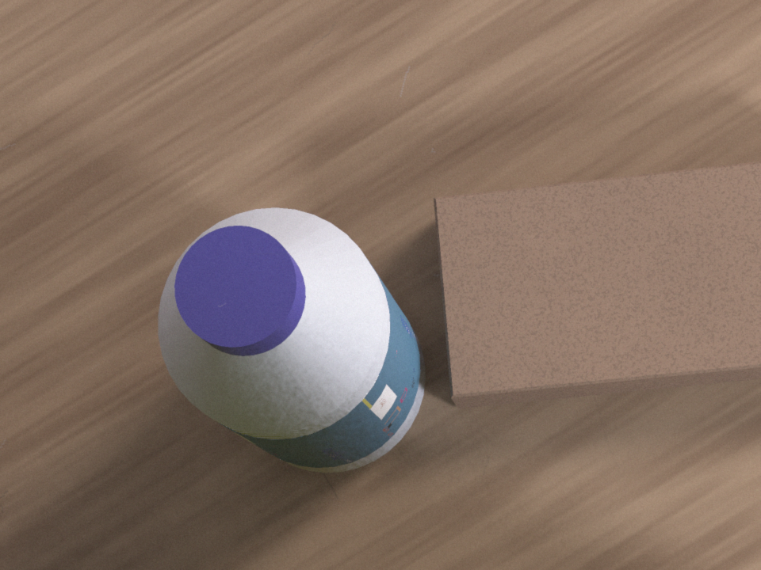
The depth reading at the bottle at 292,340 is 0.475 metres.
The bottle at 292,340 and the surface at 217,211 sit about 0.148 metres from each other.
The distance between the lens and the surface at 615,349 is 0.563 metres.
